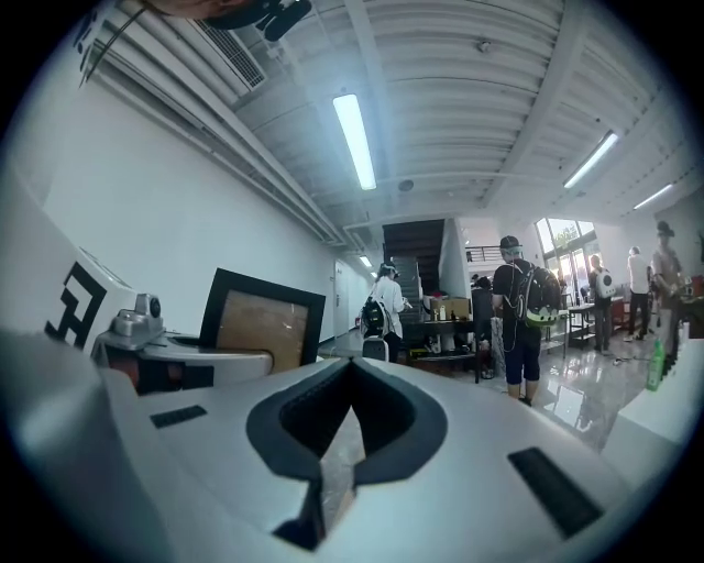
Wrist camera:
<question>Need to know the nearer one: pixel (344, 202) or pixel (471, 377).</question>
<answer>pixel (471, 377)</answer>
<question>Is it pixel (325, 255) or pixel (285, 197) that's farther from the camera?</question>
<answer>pixel (325, 255)</answer>
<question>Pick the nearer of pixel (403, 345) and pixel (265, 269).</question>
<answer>pixel (265, 269)</answer>
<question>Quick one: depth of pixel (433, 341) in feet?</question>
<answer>7.8</answer>
